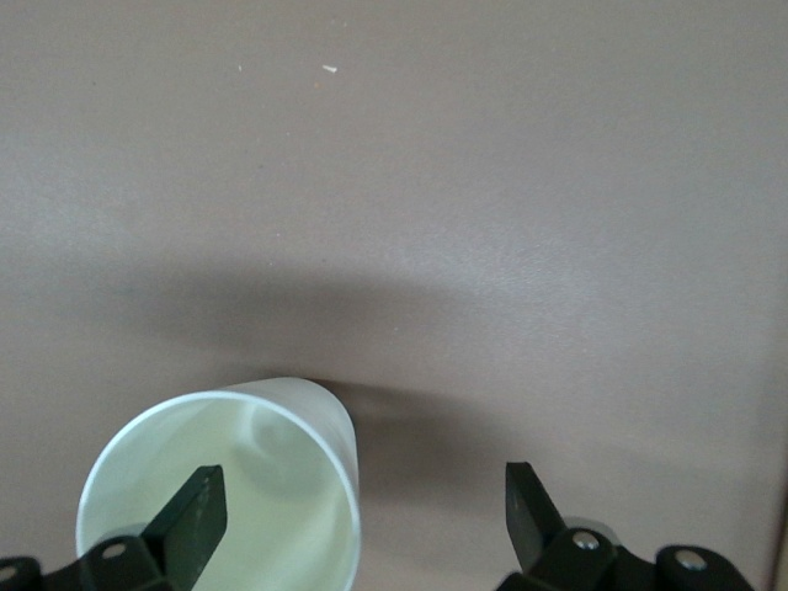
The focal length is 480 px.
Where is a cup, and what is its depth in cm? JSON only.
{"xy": [280, 436], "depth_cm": 20.5}
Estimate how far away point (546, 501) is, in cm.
12.2
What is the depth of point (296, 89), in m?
0.204
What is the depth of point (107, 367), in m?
0.207
